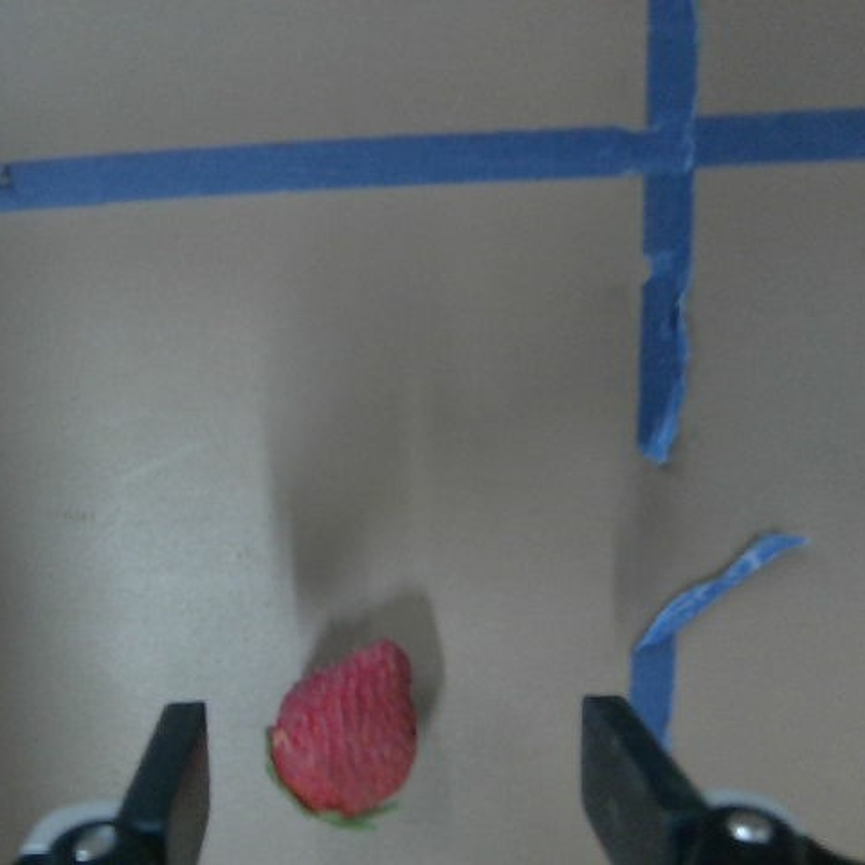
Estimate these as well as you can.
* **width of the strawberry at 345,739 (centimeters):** 3
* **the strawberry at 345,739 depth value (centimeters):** 16
